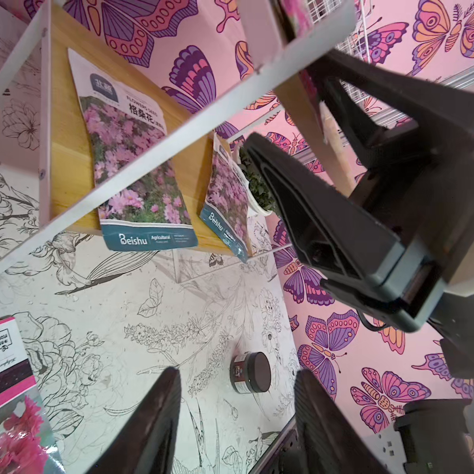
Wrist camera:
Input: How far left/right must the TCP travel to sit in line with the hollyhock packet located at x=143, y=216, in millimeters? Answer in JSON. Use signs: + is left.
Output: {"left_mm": 87}
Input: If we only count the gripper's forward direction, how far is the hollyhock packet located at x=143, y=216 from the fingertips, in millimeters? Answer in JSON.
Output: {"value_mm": 157}
